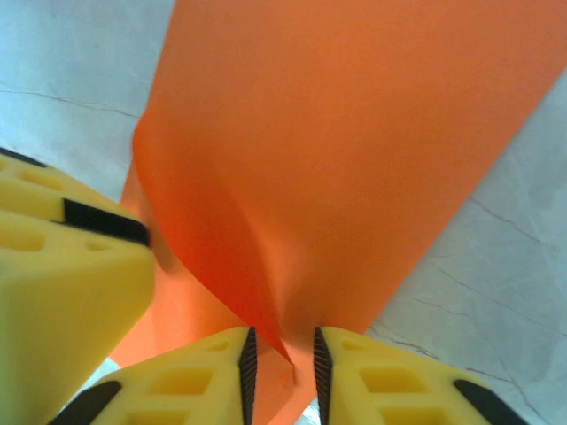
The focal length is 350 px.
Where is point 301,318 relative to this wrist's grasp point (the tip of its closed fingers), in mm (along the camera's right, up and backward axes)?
(5, 5, -8)

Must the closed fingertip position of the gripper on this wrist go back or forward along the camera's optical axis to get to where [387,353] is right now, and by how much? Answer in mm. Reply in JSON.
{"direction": "back", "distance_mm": 20}

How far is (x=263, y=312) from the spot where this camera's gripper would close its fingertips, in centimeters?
1.5

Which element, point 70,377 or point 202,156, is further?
point 202,156

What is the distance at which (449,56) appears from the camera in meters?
0.074

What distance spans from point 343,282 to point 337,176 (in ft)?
0.095

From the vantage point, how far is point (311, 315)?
9.9 cm

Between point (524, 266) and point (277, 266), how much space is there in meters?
0.060

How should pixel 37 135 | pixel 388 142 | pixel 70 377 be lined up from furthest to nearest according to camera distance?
pixel 37 135 → pixel 388 142 → pixel 70 377

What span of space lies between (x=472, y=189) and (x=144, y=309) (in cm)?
8.0

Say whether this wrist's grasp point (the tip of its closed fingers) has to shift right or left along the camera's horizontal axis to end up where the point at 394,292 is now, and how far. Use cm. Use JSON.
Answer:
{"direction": "right", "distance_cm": 2.9}

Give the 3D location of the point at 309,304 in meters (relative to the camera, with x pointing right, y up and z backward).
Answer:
(0.009, -0.026, -0.099)

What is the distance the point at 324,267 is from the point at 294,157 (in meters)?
0.031

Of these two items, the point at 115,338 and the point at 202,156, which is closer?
the point at 115,338

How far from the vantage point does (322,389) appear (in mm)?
87

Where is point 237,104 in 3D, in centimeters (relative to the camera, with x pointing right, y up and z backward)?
(-1.2, 3.1, -9.8)

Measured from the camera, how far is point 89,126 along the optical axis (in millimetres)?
127

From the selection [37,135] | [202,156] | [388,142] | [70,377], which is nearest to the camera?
[70,377]

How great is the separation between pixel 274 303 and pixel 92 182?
0.085 metres

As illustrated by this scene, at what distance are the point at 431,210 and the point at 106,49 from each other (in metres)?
0.113

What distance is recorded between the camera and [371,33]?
0.080 m

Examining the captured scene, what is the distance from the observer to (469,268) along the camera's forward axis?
3.26 inches

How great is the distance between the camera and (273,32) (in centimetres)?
8.9

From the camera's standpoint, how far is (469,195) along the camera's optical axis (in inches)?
3.11

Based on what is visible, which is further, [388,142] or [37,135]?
[37,135]

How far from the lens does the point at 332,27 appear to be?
83 mm

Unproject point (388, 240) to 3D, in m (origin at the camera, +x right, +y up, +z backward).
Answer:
(0.028, -0.007, -0.089)
